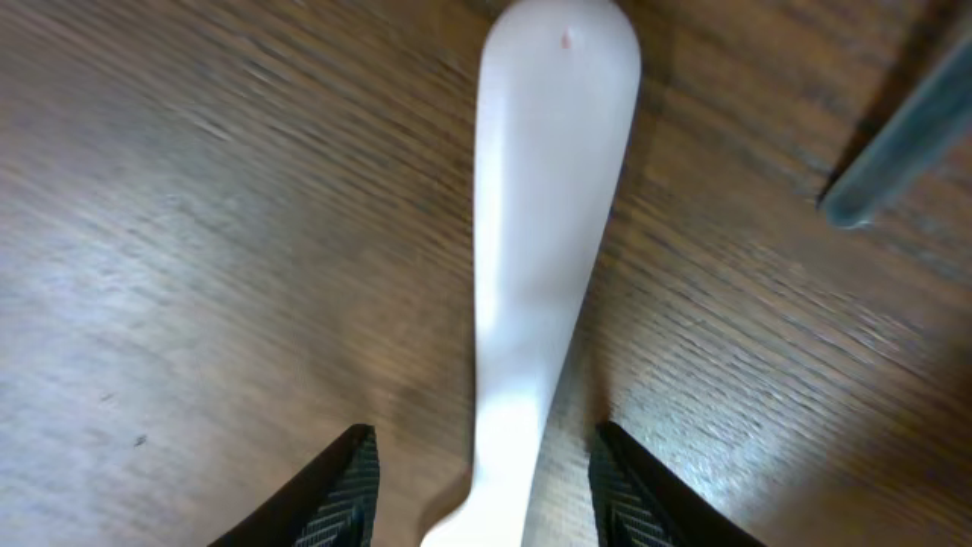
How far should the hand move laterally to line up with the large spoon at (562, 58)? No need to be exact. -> 0.01 m to the right
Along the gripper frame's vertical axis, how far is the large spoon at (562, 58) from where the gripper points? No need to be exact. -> 0.07 m up
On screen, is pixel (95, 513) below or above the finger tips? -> below
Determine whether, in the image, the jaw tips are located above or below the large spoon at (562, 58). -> below
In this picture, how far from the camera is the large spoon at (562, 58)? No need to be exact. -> 0.07 m
